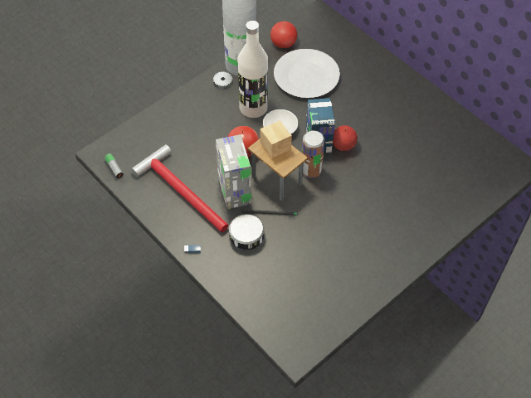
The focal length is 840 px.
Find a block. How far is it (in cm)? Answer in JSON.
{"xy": [275, 138], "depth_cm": 199.1}
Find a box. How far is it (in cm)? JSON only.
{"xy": [234, 171], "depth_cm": 195.7}
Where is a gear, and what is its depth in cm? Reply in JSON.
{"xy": [222, 80], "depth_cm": 229.7}
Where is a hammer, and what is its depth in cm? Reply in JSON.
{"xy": [177, 185], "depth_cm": 209.0}
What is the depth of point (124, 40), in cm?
361.9
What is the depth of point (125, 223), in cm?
309.5
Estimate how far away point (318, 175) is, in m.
2.128
